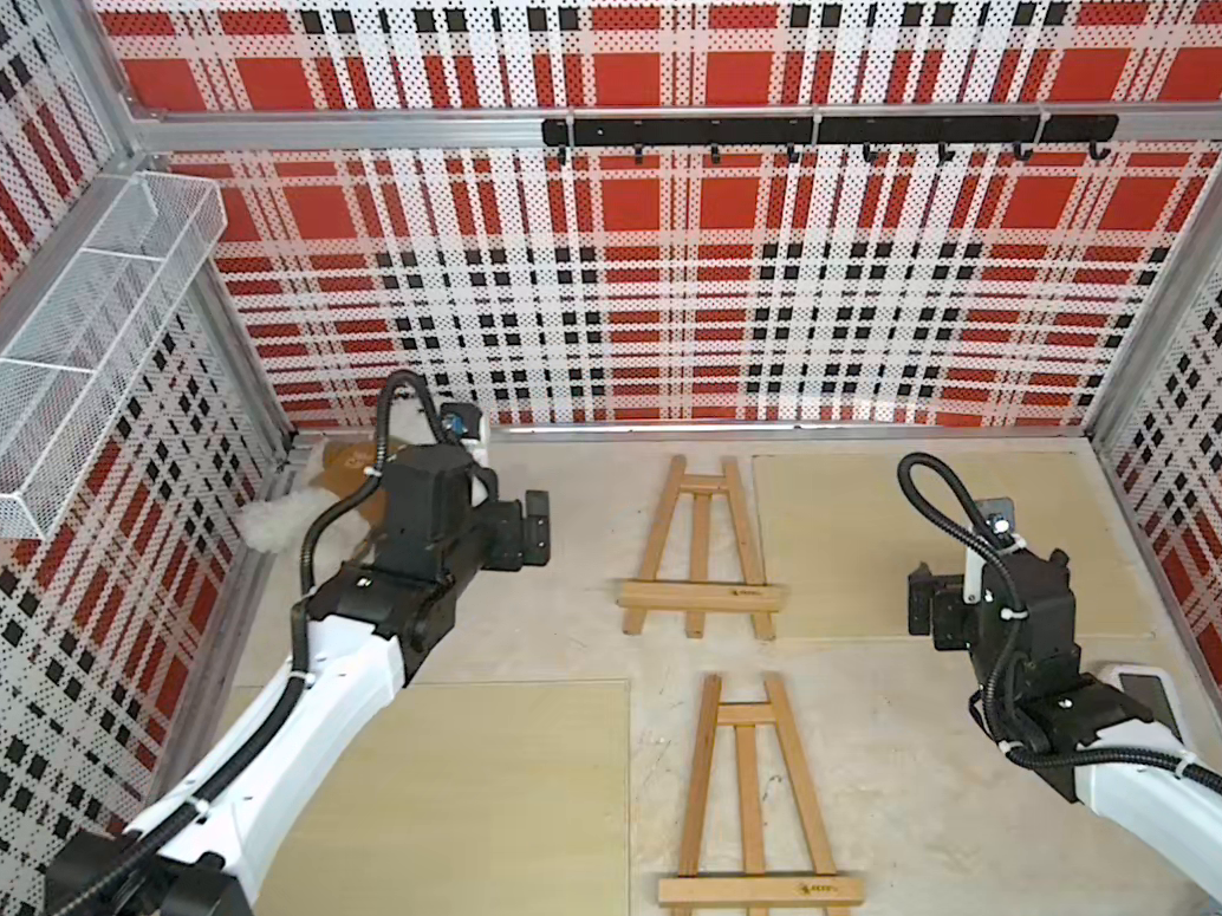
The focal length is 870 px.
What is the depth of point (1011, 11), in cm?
84.4
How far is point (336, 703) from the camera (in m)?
0.516
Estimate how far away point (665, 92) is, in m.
0.905
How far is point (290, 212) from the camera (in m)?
1.008
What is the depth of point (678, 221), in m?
1.037
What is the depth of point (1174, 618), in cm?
109.6
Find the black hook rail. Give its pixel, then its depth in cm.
(869, 130), 90.1 cm
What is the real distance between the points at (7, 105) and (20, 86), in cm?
3.0
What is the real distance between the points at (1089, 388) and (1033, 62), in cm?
49.4
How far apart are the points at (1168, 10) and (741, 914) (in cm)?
96.6
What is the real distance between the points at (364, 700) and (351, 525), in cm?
54.0
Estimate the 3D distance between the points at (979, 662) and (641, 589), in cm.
46.0
